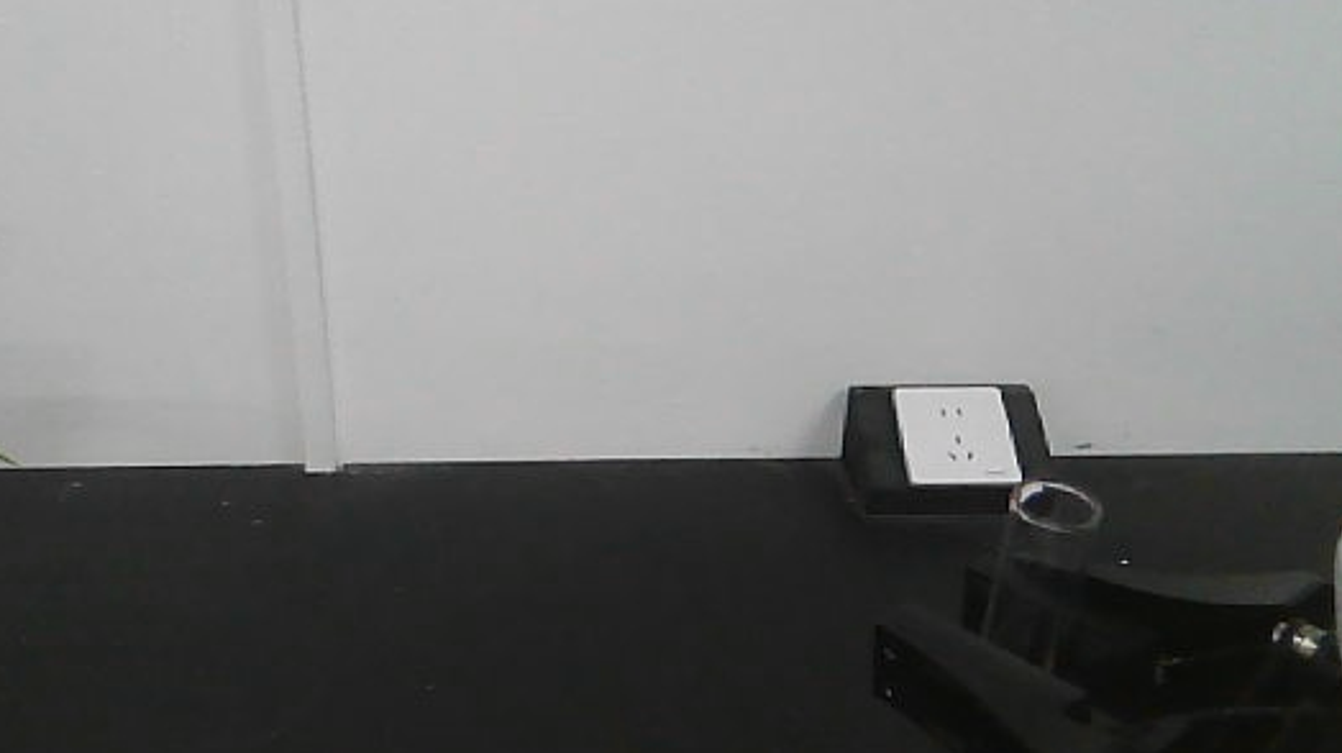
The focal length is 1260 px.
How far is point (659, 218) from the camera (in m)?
0.97
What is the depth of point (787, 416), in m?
1.04
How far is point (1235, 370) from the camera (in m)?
1.03
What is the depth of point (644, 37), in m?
0.91
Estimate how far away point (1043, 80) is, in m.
0.94
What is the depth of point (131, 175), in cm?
95.0
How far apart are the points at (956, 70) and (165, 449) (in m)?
0.69
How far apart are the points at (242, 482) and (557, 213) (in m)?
0.34
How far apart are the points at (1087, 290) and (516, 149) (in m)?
0.47
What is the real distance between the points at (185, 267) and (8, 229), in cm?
13.8
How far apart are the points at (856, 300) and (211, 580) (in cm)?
53.5
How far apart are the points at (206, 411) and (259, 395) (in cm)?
4.6
